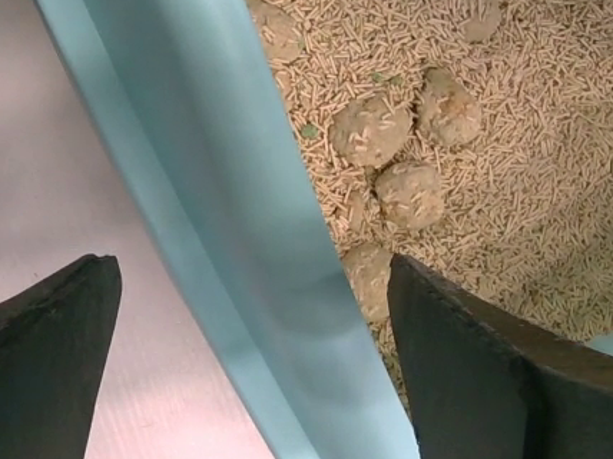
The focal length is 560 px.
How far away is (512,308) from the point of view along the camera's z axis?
0.295 meters

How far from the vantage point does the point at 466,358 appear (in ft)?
0.323

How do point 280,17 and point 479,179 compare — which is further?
point 479,179

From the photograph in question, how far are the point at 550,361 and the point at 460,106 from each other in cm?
19.5

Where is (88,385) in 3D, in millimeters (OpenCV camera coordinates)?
(-48, 35, 122)

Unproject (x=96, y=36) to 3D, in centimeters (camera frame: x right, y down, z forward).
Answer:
(-6.3, -5.8, 16.1)

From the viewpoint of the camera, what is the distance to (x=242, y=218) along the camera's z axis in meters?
0.143

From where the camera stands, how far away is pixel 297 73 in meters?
0.247

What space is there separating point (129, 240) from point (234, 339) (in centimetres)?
10.5

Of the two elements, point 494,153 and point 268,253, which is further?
point 494,153

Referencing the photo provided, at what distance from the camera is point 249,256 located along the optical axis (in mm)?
150

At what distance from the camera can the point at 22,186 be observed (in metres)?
0.247

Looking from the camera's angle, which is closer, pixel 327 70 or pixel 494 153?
pixel 327 70

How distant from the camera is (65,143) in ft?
0.817

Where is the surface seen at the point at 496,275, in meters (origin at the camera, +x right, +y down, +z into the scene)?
(0.094, 0.023, 0.293)

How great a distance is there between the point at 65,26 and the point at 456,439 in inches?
5.90

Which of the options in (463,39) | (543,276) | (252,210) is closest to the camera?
(252,210)

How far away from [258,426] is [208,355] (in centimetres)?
9.2

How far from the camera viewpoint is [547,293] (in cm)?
30.3

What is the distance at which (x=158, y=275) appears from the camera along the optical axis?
26.5cm

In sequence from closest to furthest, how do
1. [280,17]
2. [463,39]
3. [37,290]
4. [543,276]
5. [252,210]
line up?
[37,290], [252,210], [280,17], [463,39], [543,276]

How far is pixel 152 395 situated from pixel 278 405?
109 millimetres

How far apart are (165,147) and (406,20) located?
5.79 inches
